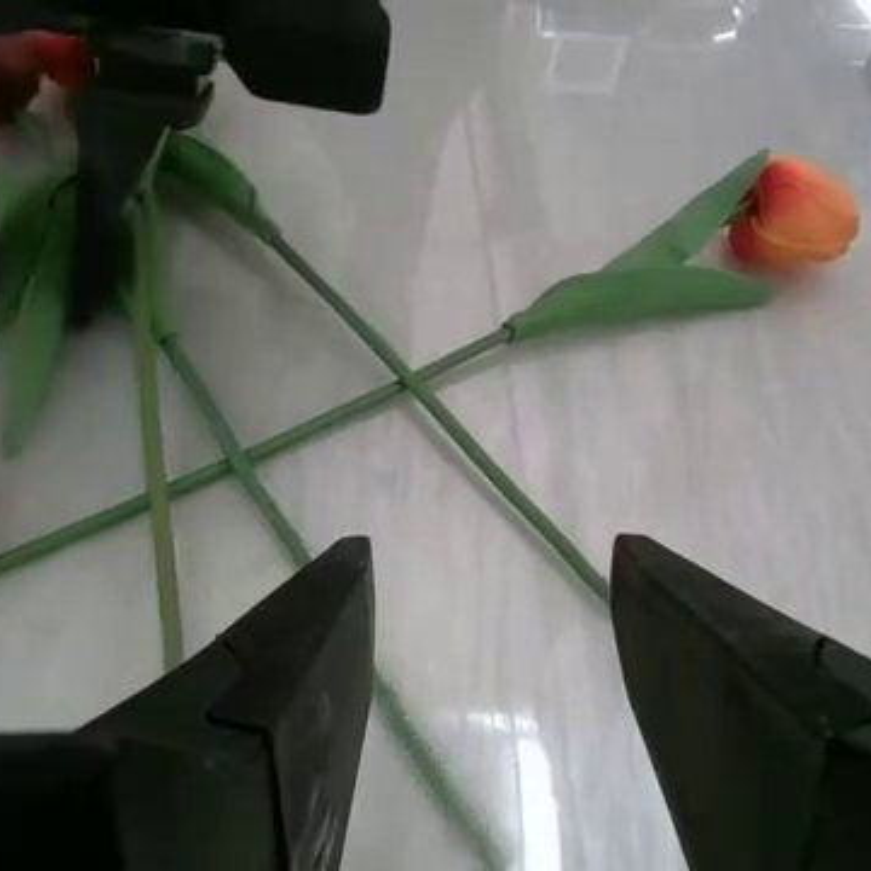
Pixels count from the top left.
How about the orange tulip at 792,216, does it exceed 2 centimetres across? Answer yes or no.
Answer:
yes
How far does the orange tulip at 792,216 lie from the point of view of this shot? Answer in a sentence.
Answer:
The orange tulip at 792,216 lies at roughly 27.0 centimetres from the camera.
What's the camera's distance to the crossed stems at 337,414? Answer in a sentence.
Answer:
The estimated depth of the crossed stems at 337,414 from the camera is 24.0 centimetres.
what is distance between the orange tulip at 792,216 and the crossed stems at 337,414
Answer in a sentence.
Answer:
As the crow flies, the orange tulip at 792,216 to the crossed stems at 337,414 is 17.2 centimetres.
